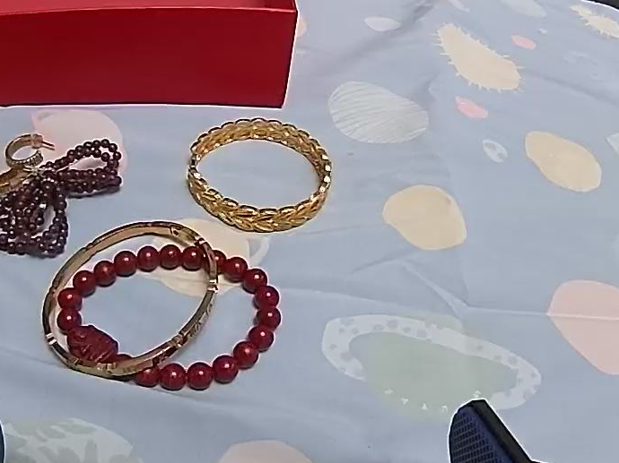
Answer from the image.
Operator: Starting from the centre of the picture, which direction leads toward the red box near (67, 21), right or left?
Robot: Left
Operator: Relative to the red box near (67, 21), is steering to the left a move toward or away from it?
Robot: Toward
